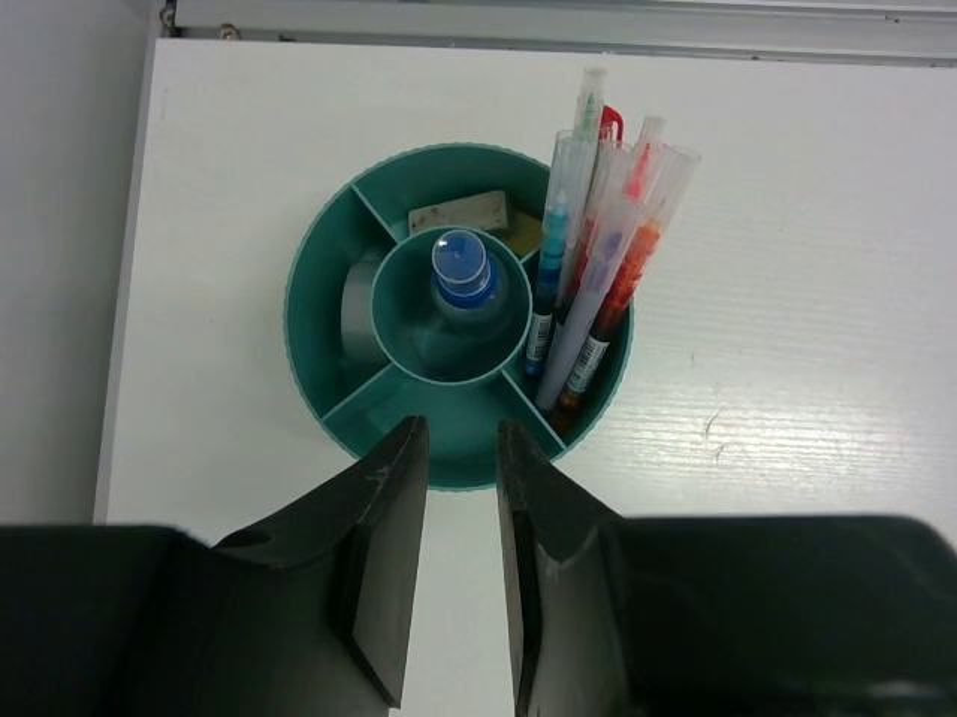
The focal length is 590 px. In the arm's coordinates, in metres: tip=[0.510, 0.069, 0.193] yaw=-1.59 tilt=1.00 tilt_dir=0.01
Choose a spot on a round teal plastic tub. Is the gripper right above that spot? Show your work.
Round teal plastic tub: at (356, 399)
Spot straight below the gripper: (488, 430)
Gap right in the image ≈ -0.052 m
Gap up in the image ≈ 0.013 m
Image right, in the arm's axes = (cos(yaw), sin(yaw)) = (cos(-1.59), sin(-1.59)) = (-0.019, -1.000)
Image up, in the arm's axes = (-sin(yaw), cos(yaw)) = (1.000, -0.019)
Move = gap right × image right + gap up × image up = -0.052 × (-0.019, -1.000) + 0.013 × (1.000, -0.019) = (0.014, 0.052) m
Target = tip + move = (0.510, 0.069) + (0.014, 0.052) = (0.524, 0.121) m
Distance to move = √(0.014² + 0.052²) = 0.054 m
Lined up (within 0.02 m)? 0.054 ≥ 0.02, so no
